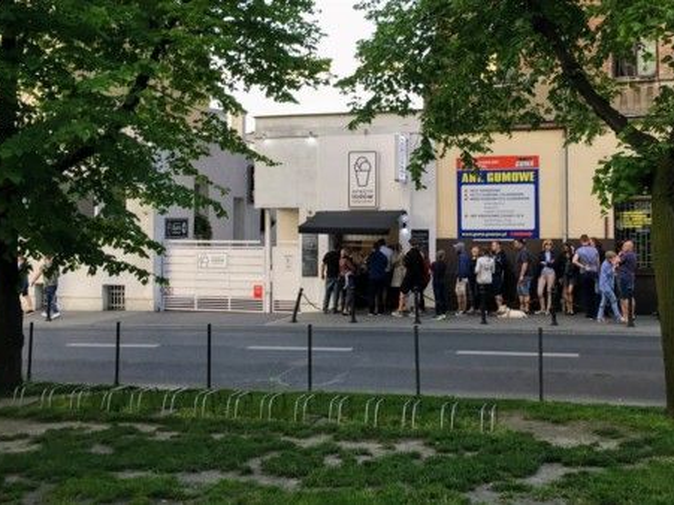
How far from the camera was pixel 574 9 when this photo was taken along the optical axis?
937cm

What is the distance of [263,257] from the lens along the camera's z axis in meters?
24.7

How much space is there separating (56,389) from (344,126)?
15.1 metres

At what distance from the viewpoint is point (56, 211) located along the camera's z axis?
33.0ft

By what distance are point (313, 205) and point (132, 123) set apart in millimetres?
15189

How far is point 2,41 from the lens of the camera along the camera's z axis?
9.92 meters

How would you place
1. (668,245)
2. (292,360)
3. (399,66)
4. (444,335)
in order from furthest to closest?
(444,335) → (292,360) → (399,66) → (668,245)

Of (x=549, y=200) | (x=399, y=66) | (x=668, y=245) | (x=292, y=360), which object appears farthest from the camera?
(x=549, y=200)

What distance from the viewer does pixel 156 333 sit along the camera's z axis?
19709mm

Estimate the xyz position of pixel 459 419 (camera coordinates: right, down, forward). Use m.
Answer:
(1.30, 1.77, 8.72)

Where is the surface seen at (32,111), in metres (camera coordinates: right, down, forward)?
(-3.73, -1.73, 10.33)

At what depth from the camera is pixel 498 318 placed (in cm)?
2090

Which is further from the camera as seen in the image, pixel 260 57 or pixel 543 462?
pixel 260 57

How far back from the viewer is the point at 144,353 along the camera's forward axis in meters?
16.2

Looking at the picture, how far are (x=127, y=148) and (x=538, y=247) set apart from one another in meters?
15.2

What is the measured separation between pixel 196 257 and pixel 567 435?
1866 cm

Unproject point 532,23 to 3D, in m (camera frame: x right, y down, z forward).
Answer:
(2.18, -2.56, 9.10)

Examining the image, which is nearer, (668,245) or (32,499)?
(32,499)

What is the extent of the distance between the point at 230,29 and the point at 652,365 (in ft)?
27.7

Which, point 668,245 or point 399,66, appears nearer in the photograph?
point 668,245

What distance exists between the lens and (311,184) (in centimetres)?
2492

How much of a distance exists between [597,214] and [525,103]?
499 inches

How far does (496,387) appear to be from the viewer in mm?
11583
